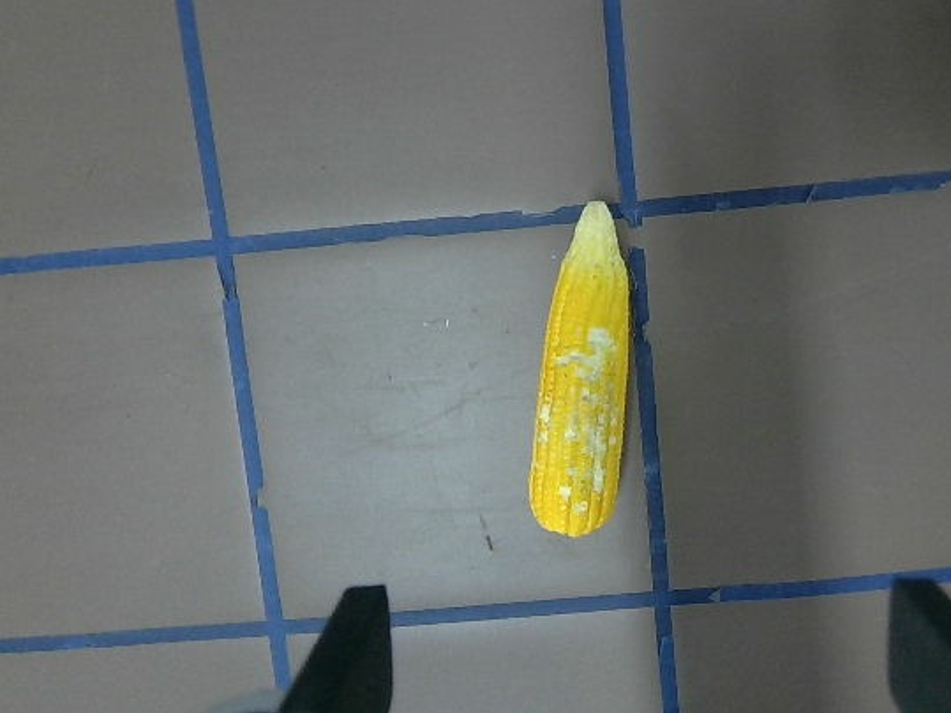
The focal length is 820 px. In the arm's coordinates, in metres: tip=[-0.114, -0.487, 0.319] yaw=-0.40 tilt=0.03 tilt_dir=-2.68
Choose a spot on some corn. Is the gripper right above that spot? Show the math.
Corn: at (583, 397)
Going straight down, the gripper lands at: (602, 346)
Error right in the picture ≈ -0.011 m
Error up in the picture ≈ -0.028 m
Picture right, in the arm's axes = (cos(yaw), sin(yaw)) = (cos(-0.40), sin(-0.40)) = (0.921, -0.389)
Picture up, in the arm's axes = (-sin(yaw), cos(yaw)) = (0.389, 0.921)
Move = error right · picture right + error up · picture up = -0.011 · (0.921, -0.389) + (-0.028) · (0.389, 0.921) = (-0.021, -0.022) m
Goal = tip + move = (-0.114, -0.487) + (-0.021, -0.022) = (-0.135, -0.509) m
Distance to move = √((-0.021)² + (-0.022)²) = 0.030 m
Lined up (within 0.02 m)? 0.030 ≥ 0.02, so no
